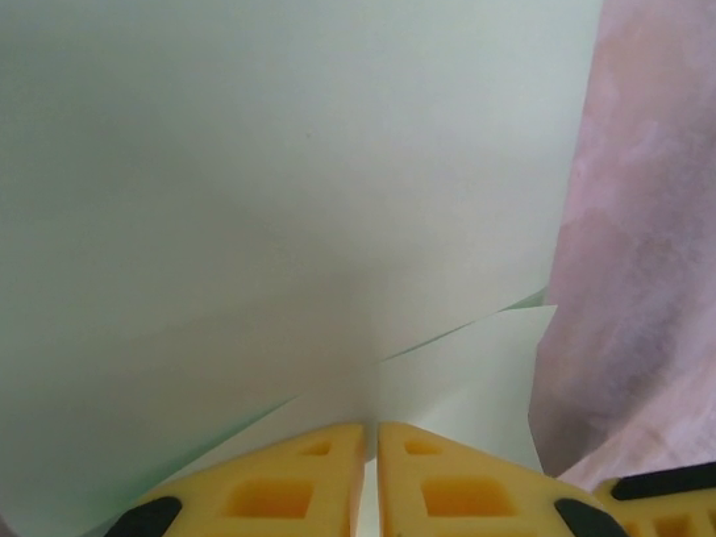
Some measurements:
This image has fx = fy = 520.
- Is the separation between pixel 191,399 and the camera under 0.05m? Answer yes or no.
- No.
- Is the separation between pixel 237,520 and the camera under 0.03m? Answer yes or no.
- No.
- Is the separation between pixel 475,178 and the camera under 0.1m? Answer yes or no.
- Yes.
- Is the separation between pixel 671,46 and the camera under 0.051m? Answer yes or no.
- No.
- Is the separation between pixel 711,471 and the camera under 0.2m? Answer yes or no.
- Yes.
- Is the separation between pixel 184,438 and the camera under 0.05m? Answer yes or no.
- No.
